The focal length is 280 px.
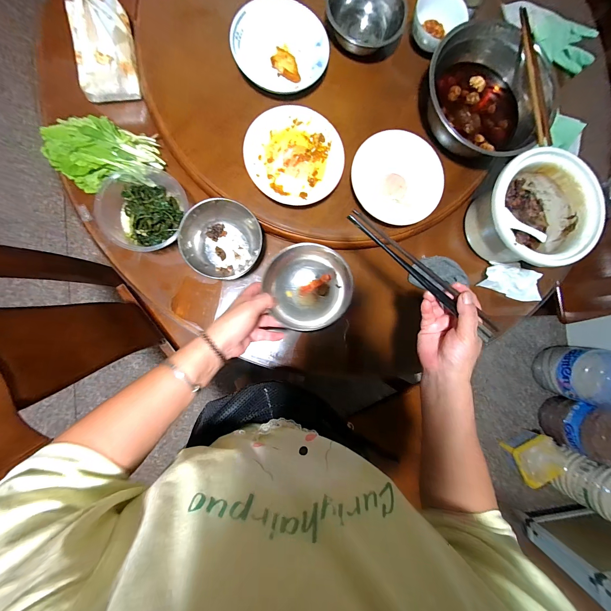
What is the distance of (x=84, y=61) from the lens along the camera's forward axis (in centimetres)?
47.7

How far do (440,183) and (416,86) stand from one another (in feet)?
0.724

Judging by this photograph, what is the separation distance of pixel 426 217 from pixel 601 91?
0.561 m

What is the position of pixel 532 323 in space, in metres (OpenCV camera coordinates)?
(1.095, 0.086, 1.342)

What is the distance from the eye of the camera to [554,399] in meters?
1.284

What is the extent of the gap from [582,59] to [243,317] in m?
0.941

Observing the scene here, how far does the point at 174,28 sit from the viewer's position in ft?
1.648

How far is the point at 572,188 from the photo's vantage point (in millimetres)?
530

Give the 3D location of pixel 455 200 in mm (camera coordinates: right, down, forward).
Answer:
(306, -215, 568)

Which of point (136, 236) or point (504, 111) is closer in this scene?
point (136, 236)

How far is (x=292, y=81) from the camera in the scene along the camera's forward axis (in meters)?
0.521

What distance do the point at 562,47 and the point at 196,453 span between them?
1.059 metres

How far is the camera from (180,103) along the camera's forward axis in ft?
1.671

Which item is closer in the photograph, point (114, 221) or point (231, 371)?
point (114, 221)

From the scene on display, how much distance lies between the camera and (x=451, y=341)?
348 millimetres

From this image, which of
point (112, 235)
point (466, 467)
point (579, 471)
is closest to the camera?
point (466, 467)

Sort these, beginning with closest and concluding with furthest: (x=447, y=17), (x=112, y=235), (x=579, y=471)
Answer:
(x=112, y=235)
(x=447, y=17)
(x=579, y=471)

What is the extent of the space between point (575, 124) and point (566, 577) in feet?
3.110

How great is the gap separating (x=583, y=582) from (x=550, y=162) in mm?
1423

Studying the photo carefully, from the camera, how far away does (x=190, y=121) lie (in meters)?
0.515

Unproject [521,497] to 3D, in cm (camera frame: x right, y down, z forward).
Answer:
(98.1, 87.4, 126.5)

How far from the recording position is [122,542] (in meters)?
0.204

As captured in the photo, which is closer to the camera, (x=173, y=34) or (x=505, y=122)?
(x=173, y=34)
